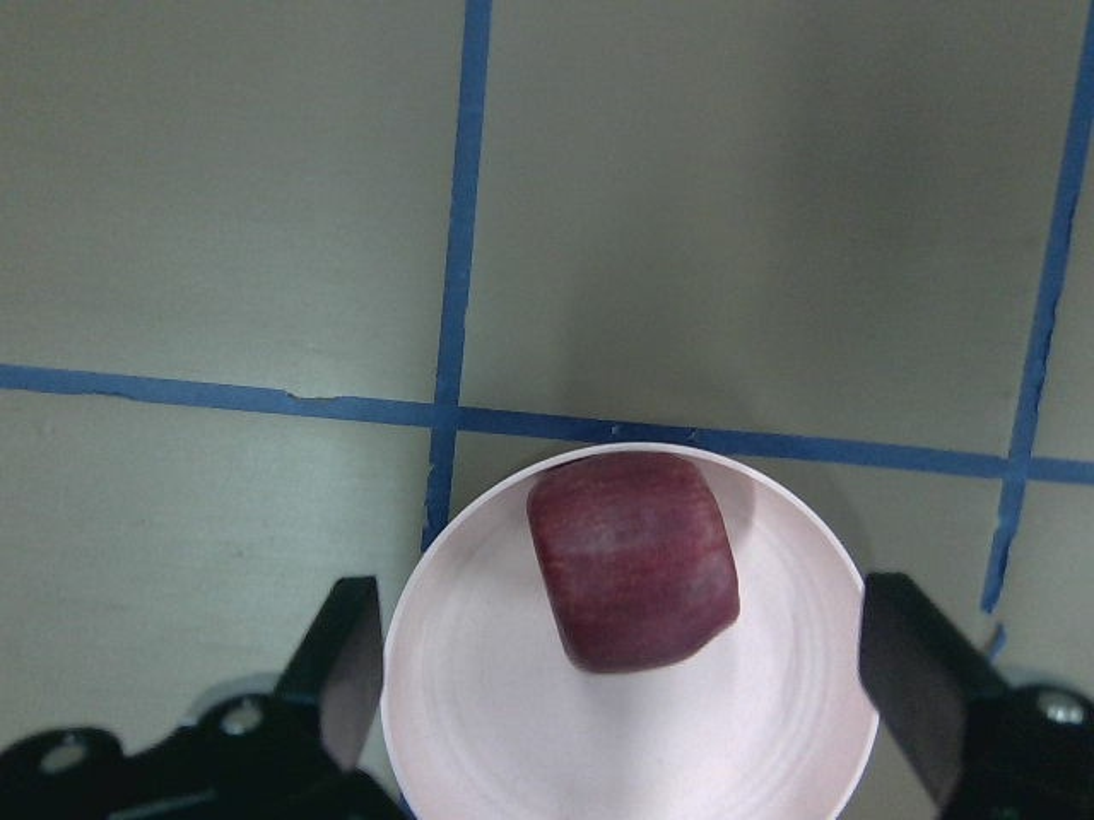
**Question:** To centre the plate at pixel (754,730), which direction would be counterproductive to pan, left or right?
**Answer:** Left

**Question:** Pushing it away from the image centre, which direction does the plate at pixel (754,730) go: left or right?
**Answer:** Right

